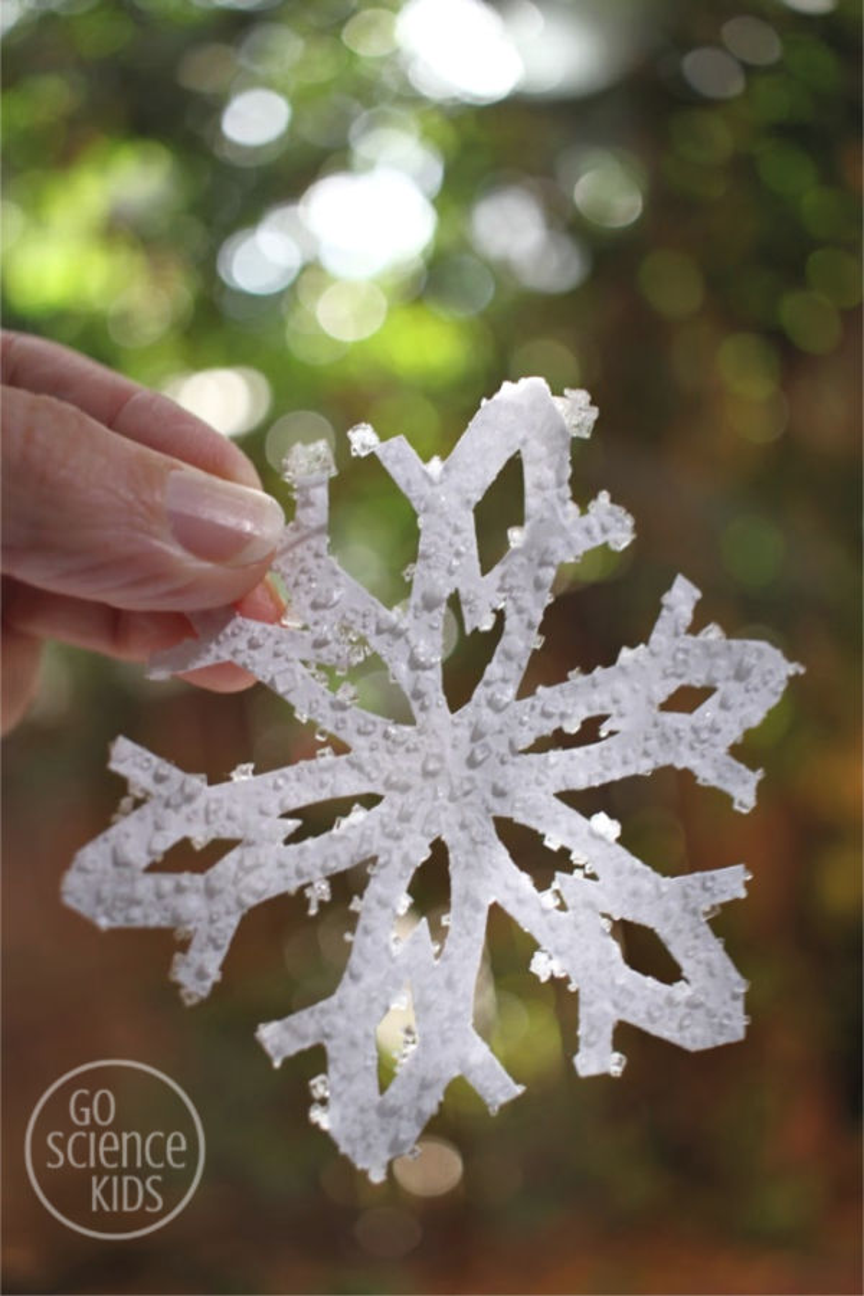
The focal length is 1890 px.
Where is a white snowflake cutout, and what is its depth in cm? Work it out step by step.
Pixel: (450, 788)
Endpoints: (334, 1139), (582, 396)
Size in pixels = √((582 − 334)² + (1139 − 396)²) = 783 px
Physical size ≈ 9.0 cm
Depth = focal length × physical size / size in pixels = 1890 × 9.0 / 783 = 21.7 cm
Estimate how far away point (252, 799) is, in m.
0.21
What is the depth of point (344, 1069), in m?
0.21
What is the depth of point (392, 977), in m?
0.21
